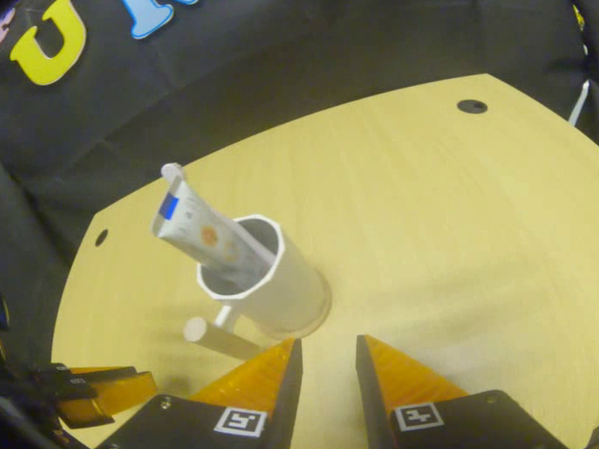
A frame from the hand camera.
Between the point at 549,237 and the point at 342,80, the lens is nearest to the point at 549,237.
The camera sees the point at 473,406 at a depth of 6.0 centimeters.
Looking through the camera, the point at 379,421 is about 7.1 centimeters away.
The point at 178,80 sits 47.5 centimeters from the camera.
The scene depth at the point at 151,119 is 54.6 centimeters.
The distance between the lens and the point at 474,71 is 47.4 centimeters.
